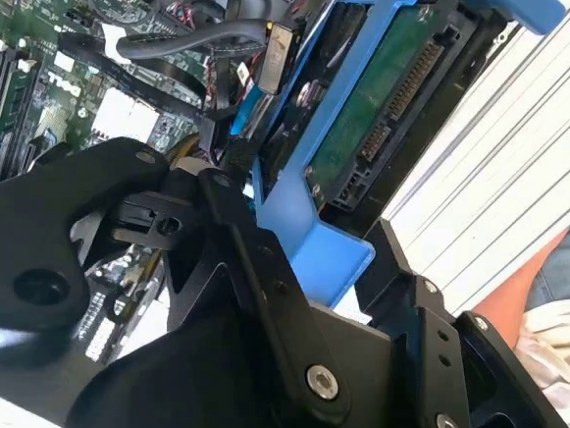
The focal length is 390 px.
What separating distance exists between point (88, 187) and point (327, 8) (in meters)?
0.145

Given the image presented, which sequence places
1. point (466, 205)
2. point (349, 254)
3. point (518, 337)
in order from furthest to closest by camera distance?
point (518, 337) > point (466, 205) > point (349, 254)

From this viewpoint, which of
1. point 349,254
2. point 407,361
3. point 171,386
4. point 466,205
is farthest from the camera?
point 466,205

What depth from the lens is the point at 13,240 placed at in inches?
2.52

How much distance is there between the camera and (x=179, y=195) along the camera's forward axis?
0.338 feet

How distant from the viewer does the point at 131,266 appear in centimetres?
40.6

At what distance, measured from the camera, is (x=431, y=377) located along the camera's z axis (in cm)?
7.6

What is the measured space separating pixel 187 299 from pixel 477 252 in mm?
421

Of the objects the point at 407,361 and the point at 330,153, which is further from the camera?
the point at 330,153

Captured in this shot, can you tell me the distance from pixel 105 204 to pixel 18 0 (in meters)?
0.304

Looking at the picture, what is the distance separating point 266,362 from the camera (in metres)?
0.067

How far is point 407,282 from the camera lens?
0.118m

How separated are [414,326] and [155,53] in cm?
12.9

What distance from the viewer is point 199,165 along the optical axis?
11.7cm

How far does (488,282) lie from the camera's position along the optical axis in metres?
0.462

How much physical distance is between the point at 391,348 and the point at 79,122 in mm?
338

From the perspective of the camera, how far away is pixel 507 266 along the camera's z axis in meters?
0.450

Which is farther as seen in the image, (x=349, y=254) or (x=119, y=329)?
(x=119, y=329)

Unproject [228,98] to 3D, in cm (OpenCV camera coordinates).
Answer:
(-3.2, -6.6, 22.1)

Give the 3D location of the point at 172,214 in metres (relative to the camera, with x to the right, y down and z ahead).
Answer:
(-0.028, 0.000, 0.098)

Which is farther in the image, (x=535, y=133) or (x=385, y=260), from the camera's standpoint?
(x=535, y=133)

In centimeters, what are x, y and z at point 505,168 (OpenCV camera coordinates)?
(22.3, -4.6, 38.4)

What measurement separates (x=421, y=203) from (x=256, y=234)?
345 millimetres
